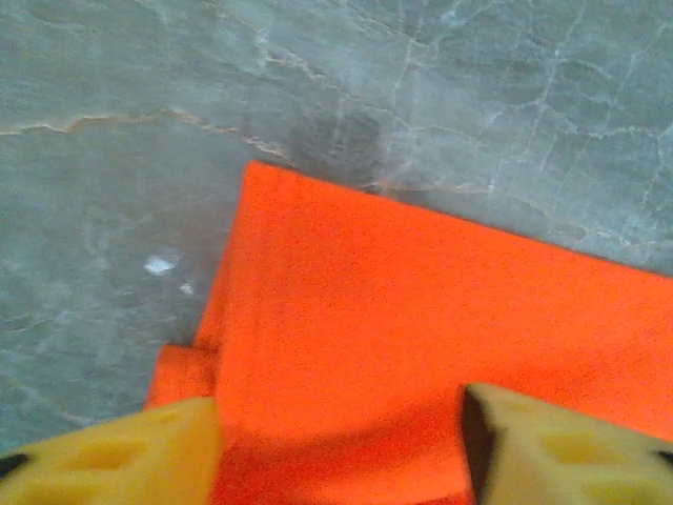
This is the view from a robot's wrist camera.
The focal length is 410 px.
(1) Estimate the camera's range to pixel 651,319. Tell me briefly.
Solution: Along the camera's viewing axis, pixel 651,319 is 5.6 inches out.
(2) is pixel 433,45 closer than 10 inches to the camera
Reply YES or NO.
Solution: YES.
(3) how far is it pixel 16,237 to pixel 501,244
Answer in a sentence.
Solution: A string stretched from pixel 16,237 to pixel 501,244 would measure 6.6 inches.
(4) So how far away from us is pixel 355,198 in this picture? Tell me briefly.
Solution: The picture puts pixel 355,198 at a depth of 5.2 inches.
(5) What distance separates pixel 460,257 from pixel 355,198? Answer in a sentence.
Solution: Taking depth into account, pixel 460,257 and pixel 355,198 are 1.6 inches apart.
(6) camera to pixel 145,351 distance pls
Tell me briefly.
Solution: The camera sees pixel 145,351 at a depth of 6.0 inches.
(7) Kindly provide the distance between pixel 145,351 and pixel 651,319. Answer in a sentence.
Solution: Measured in 3D, the distance from pixel 145,351 to pixel 651,319 is 7.2 inches.
